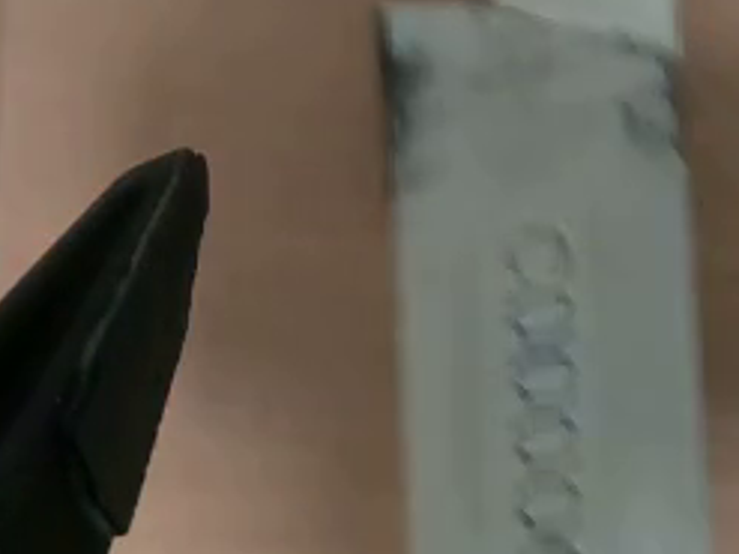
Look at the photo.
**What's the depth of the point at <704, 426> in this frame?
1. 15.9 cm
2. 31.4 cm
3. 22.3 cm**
1

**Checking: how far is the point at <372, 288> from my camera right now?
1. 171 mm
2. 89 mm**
1

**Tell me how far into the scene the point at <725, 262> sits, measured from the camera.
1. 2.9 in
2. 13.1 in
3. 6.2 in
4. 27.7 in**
3

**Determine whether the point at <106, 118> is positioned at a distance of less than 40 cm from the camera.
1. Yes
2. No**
1

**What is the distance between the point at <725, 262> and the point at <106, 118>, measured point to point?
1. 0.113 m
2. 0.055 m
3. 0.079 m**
1

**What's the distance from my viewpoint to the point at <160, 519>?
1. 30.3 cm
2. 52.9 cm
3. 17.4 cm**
3

